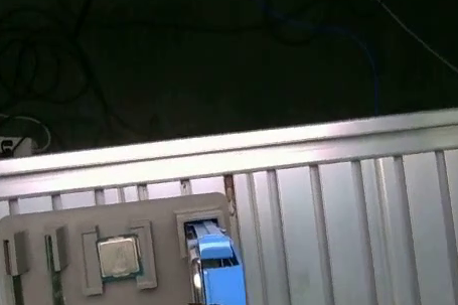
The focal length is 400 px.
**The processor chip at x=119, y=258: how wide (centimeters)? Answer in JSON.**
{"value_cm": 3.3}

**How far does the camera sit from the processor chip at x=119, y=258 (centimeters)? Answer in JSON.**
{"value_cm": 34.3}

